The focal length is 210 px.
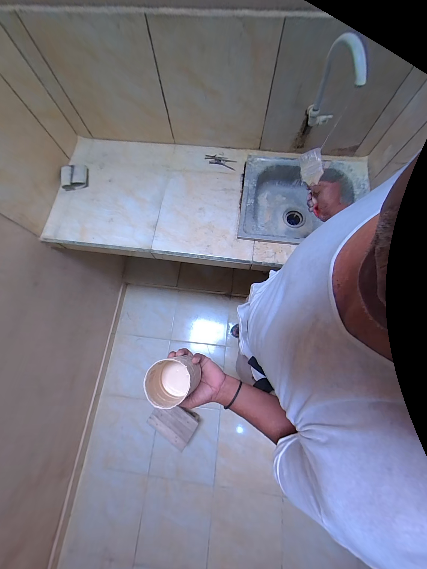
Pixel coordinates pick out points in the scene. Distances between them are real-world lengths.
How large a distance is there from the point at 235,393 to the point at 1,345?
91.1 centimetres

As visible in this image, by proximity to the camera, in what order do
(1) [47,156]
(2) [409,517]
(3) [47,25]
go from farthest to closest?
(1) [47,156], (3) [47,25], (2) [409,517]

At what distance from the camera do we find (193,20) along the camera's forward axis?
25.17 inches

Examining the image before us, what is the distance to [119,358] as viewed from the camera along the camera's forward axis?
4.786 ft

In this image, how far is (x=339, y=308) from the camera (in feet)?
0.709

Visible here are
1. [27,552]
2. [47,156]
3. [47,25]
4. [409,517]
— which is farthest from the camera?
[27,552]

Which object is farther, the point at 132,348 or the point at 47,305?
the point at 132,348

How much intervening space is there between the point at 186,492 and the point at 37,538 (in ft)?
2.461

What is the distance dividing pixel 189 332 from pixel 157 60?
4.527ft

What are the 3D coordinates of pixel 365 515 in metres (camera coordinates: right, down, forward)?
(0.112, 0.170, 0.152)

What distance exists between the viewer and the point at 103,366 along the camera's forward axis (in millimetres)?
1349

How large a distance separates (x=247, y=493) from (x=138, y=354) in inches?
42.38

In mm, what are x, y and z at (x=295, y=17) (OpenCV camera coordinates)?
(213, -692, 532)

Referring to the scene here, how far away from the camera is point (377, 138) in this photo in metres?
0.795

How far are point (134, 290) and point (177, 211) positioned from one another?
0.928 metres

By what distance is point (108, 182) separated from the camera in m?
0.916

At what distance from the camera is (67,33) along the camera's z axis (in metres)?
0.655

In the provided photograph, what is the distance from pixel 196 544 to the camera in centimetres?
116.8

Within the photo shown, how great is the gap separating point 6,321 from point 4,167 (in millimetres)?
549

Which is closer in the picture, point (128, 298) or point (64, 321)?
point (64, 321)

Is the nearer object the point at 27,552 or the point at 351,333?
the point at 351,333

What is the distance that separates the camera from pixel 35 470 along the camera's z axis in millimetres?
979

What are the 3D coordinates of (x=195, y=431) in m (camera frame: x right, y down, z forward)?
(-0.106, 0.873, 1.224)
